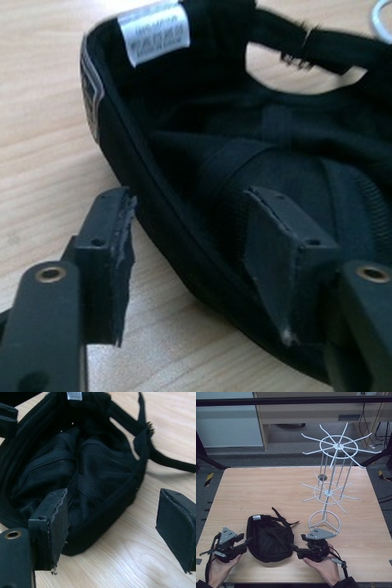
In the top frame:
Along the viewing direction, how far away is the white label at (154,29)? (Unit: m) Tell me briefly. Around 0.139 m.
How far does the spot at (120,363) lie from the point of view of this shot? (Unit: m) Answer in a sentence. The depth is 0.135 m.
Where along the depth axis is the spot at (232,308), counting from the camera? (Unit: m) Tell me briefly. Looks like 0.107 m.
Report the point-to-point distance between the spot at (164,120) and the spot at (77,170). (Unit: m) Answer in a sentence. They're about 0.054 m apart.
